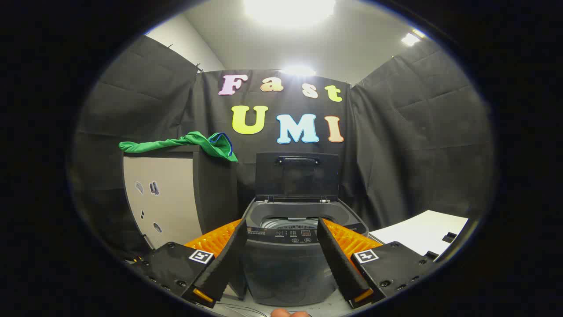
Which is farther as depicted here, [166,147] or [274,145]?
[274,145]

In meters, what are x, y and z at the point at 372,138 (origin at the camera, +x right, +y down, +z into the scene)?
(0.748, -0.263, 1.054)

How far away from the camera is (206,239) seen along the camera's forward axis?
9.0 centimetres

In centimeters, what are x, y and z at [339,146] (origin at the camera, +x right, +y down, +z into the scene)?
(48.7, -18.8, 120.9)

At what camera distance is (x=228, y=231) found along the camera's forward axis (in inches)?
4.48

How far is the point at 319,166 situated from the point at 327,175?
0.177ft

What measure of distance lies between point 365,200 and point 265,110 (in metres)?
1.198

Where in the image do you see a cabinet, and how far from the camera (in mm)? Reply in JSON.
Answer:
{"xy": [166, 198], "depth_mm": 258}

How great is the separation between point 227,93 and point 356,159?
135.2 cm

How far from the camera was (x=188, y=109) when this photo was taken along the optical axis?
967 mm

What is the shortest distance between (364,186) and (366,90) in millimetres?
1085

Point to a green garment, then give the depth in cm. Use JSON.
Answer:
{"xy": [185, 140], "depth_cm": 25.4}

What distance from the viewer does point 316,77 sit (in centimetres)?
130.5

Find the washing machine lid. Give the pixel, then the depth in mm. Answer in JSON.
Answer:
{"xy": [297, 176], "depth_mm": 568}

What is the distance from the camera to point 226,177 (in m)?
0.443

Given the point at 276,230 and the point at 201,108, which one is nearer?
the point at 276,230

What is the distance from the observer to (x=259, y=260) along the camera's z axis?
252mm

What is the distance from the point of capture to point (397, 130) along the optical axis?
80.7cm

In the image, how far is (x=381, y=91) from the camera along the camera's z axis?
35.63 inches

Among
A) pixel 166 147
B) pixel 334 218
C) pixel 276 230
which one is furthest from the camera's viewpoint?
pixel 334 218
